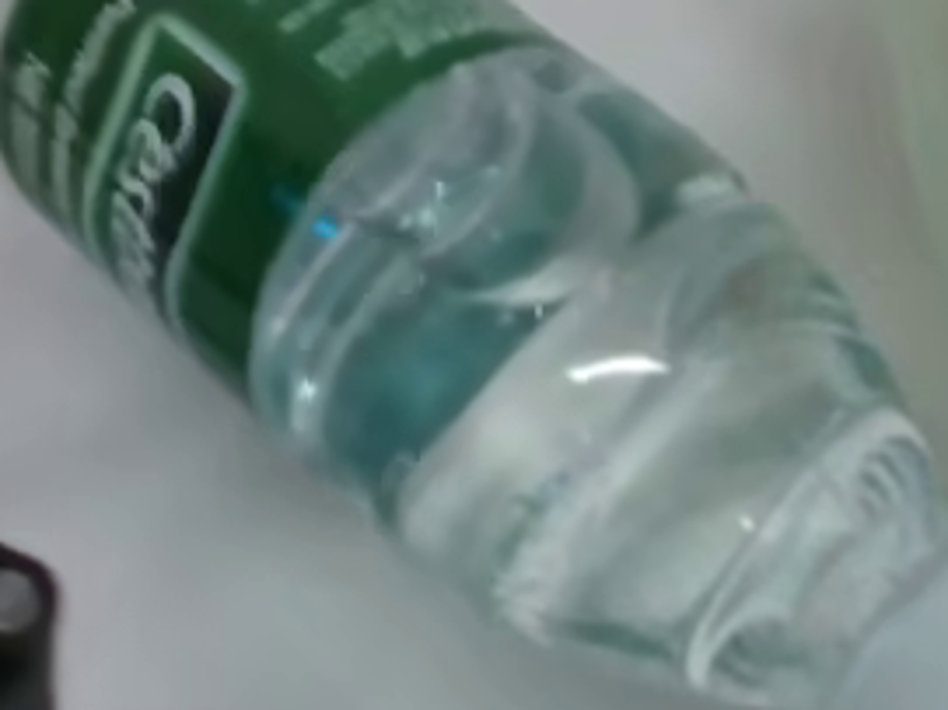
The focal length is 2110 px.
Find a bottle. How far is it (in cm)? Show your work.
Position in the image: (477, 281)
Opposite edges: (360, 498), (681, 128)
Span in pixels = √((681 - 360)² + (498 - 128)²) = 490 px
Real span ≈ 5.5 cm
Depth = focal length × real span / span in pixels = 2110 × 5.5 / 490 = 23.7 cm
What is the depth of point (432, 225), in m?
0.229
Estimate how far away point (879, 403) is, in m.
0.226
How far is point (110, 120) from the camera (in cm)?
24.7
